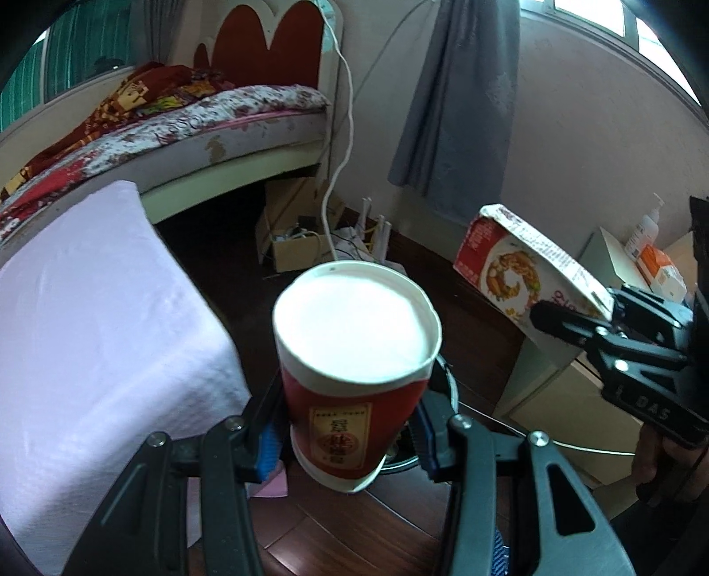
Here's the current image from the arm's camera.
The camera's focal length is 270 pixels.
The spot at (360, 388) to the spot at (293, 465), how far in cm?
Approx. 52.2cm
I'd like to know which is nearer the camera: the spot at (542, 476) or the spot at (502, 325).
The spot at (542, 476)
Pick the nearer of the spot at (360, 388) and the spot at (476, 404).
The spot at (360, 388)
